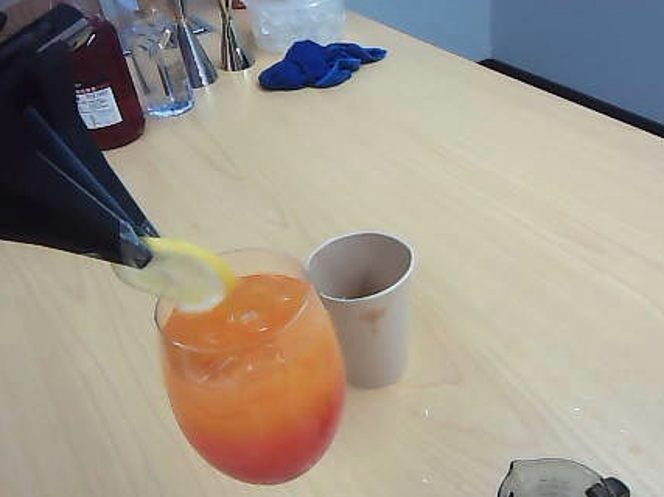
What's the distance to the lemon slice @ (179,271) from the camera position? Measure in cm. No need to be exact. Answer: The lemon slice @ (179,271) sits about 30 cm away.
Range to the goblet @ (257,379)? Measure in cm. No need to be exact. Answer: Its depth is about 27 cm.
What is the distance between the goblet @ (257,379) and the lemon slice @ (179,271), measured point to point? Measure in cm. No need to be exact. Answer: I'd say 6 cm.
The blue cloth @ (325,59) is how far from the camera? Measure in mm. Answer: Around 977 mm.
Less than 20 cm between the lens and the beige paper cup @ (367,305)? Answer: No.
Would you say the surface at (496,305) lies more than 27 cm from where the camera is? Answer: Yes.
